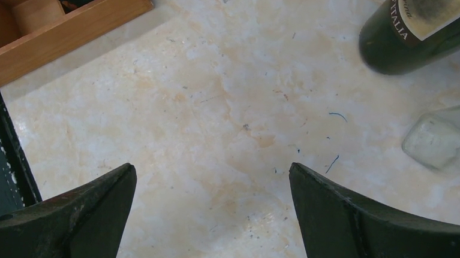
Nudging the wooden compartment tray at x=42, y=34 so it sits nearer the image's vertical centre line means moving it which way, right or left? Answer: right
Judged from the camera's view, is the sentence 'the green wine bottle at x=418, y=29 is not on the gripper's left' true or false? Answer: true
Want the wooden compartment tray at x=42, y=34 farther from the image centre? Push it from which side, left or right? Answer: right
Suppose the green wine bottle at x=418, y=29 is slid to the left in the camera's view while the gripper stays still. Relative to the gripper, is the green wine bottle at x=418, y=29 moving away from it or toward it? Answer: toward it
